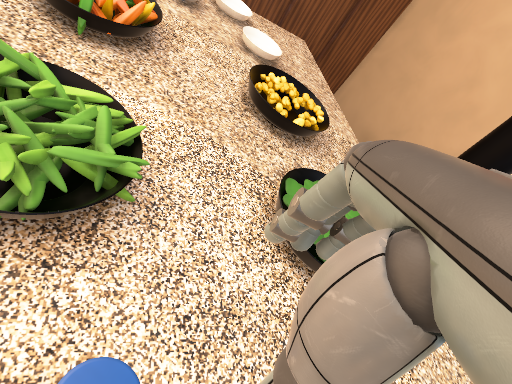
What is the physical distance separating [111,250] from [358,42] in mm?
2727

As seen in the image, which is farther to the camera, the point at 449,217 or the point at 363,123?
the point at 363,123

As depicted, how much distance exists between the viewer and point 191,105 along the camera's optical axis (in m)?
0.956

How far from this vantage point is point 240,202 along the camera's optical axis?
80.9 cm

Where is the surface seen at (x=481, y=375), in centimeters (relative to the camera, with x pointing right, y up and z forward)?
(4.1, -3.3, 6.1)

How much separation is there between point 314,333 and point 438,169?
0.187ft

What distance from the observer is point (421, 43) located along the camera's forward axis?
7.733 ft

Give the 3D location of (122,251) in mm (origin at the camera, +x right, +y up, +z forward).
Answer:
(-230, -103, 573)

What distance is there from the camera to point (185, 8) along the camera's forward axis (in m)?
1.364

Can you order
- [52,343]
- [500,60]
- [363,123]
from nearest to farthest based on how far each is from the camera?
[52,343]
[500,60]
[363,123]

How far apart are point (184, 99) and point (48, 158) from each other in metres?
0.501

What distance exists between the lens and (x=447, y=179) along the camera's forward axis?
0.282 ft

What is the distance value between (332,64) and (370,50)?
327mm

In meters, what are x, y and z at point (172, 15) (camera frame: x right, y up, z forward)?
(-0.316, 0.669, 1.259)

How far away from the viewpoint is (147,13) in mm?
947

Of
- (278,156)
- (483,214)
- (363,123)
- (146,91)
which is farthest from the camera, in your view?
(363,123)

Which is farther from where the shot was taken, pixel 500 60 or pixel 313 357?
pixel 500 60

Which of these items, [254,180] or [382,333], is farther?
[254,180]

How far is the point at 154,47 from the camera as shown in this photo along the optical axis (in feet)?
3.433

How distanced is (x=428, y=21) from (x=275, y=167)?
211.5cm

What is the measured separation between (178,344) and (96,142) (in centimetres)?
36.4

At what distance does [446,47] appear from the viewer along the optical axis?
2.183 meters

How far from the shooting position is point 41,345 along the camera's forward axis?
1.427ft
